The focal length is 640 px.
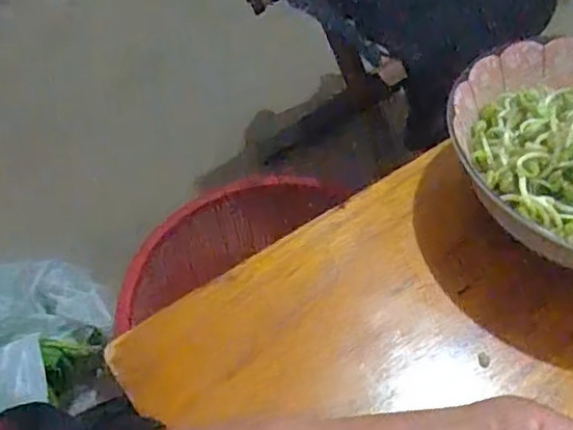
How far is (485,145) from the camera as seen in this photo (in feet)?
1.112

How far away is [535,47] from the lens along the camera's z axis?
378 millimetres

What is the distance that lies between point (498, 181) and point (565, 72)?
0.372ft

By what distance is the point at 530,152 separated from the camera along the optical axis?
0.317m

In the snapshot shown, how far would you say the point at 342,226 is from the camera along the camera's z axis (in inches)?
13.50

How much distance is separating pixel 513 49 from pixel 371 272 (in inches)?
6.50

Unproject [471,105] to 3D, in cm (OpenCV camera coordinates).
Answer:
(10.5, -6.2, 35.6)

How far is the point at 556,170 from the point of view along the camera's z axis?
0.314 m

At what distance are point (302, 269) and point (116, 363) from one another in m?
0.098

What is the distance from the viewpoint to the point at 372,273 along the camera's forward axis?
327mm

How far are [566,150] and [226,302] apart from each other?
18.5 centimetres

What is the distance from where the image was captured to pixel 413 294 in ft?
1.056

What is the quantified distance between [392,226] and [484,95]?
0.319 feet

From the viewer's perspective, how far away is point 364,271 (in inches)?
12.89

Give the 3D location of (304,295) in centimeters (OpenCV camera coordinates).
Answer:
(0.9, 4.0, 31.8)

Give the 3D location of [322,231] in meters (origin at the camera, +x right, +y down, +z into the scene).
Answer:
(0.019, 0.009, 0.340)

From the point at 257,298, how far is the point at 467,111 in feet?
0.511

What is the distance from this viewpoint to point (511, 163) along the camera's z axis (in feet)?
1.048
